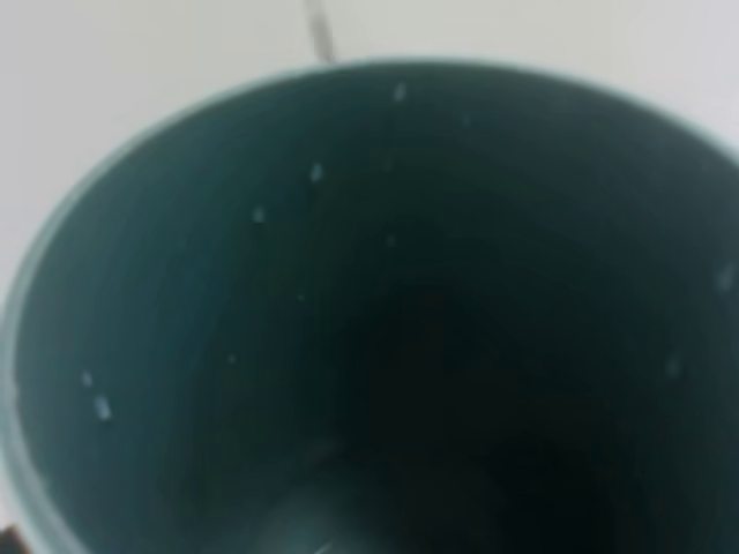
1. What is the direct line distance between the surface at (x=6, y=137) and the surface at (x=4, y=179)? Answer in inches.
0.9 in
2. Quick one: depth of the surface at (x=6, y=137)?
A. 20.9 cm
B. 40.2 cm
B
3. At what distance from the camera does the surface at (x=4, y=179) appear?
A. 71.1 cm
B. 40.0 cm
B
